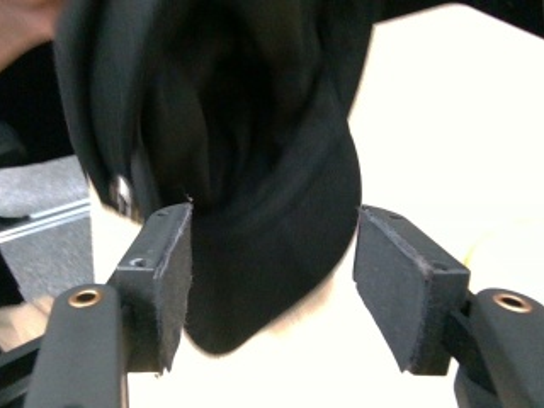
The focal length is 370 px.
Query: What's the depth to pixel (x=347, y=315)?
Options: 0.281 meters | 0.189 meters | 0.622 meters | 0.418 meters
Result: 0.281 meters
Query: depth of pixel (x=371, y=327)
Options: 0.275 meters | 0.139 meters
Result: 0.275 meters
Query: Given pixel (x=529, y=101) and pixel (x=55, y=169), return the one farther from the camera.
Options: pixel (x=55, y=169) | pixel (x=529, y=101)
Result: pixel (x=55, y=169)
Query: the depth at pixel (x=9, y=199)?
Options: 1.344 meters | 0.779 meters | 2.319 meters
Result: 1.344 meters
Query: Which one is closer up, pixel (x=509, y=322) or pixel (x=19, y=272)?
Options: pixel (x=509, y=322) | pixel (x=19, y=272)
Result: pixel (x=509, y=322)
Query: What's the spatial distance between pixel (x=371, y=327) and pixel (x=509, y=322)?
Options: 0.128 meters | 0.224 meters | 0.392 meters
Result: 0.224 meters
